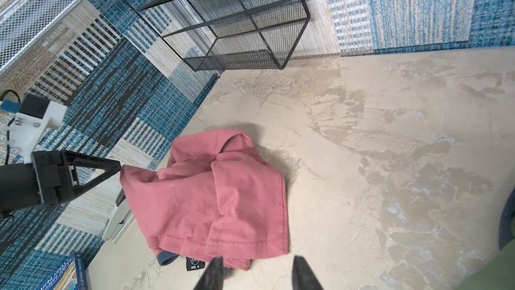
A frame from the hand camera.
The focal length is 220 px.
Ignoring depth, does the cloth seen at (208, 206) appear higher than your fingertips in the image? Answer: Yes.
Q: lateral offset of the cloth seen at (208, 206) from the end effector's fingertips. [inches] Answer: 2.9 in left, approximately.
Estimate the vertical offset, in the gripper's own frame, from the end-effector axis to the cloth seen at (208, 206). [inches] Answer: It's 5.8 in down.
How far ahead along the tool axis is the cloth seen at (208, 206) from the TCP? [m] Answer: 0.207 m.
